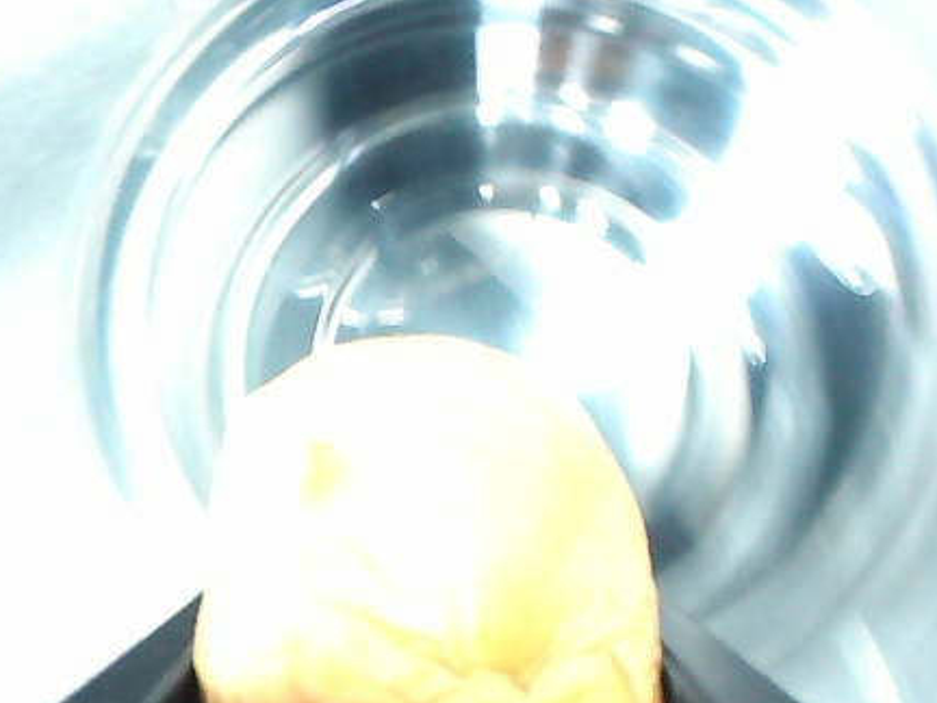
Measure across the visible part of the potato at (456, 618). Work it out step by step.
Physical size ≈ 4.4 cm
Edges: (198, 618), (658, 618)
Size in pixels = 658 - 198 = 460 px
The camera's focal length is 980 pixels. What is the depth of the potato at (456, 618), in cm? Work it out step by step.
Distance from the camera = focal length × physical size / size in pixels = 980 × 4.4 / 460 = 9.4 cm
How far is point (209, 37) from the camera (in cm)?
26.3
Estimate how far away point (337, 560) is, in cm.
9.0
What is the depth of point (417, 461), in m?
0.094
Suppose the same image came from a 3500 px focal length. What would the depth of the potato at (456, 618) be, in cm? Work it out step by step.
Distance from the camera = focal length × physical size / size in pixels = 3500 × 4.4 / 460 = 33.5 cm
